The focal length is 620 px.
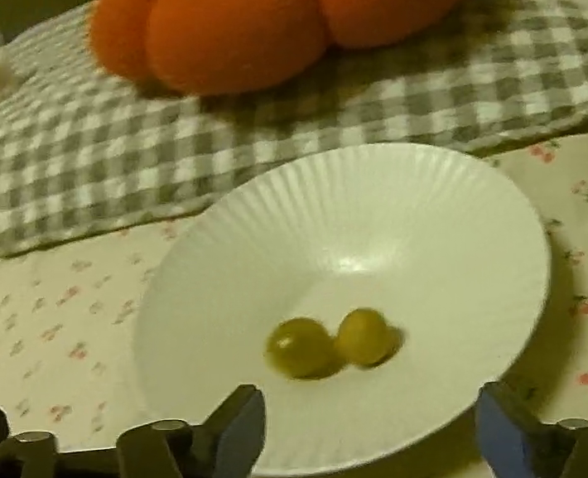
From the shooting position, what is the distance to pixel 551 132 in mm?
351

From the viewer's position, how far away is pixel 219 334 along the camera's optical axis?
32.5 cm

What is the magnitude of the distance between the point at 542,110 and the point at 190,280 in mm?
238

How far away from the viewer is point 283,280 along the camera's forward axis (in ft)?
1.150

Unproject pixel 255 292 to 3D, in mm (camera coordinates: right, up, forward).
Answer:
(-22, -30, 346)

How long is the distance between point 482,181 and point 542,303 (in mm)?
95

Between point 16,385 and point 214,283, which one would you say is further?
point 16,385

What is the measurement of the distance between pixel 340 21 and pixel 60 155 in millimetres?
256

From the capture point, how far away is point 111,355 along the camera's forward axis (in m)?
0.368

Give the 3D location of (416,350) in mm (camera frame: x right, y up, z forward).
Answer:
(58, -53, 287)

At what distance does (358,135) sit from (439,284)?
5.28 inches

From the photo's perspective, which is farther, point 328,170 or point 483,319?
point 328,170

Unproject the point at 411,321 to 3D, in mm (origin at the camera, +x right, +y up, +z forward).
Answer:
(58, -42, 305)

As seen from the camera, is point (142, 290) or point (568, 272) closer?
point (568, 272)

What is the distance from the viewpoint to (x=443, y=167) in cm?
33.6

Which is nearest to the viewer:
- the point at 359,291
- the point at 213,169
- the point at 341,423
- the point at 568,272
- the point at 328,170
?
the point at 341,423

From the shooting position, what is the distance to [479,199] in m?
0.311

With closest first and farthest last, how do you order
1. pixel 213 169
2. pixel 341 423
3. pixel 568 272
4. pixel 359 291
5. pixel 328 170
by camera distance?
1. pixel 341 423
2. pixel 568 272
3. pixel 359 291
4. pixel 328 170
5. pixel 213 169

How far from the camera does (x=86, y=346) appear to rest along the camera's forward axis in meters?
0.384

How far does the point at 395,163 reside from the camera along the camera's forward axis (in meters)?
0.354

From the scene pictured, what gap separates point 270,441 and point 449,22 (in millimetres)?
328

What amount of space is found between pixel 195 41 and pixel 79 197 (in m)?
0.161

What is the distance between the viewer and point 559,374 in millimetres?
256
